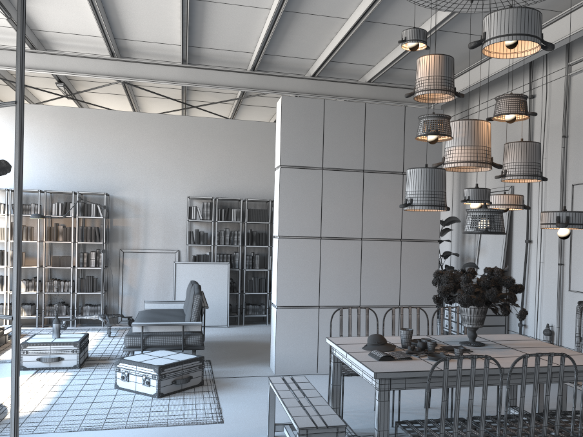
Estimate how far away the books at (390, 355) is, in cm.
398.3
